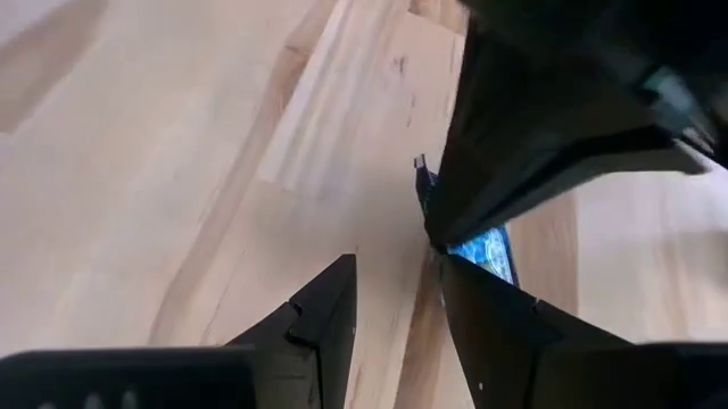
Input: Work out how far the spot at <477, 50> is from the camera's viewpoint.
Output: 10.8 centimeters
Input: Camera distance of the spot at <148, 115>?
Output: 17.3 centimeters
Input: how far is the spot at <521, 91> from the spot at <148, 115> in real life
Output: 16.5 centimeters
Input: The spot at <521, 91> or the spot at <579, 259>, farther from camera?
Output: the spot at <579, 259>
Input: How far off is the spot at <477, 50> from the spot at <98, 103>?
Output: 16.9 centimeters
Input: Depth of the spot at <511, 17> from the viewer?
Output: 7.8 centimeters
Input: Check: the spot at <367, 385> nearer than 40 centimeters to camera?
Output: yes
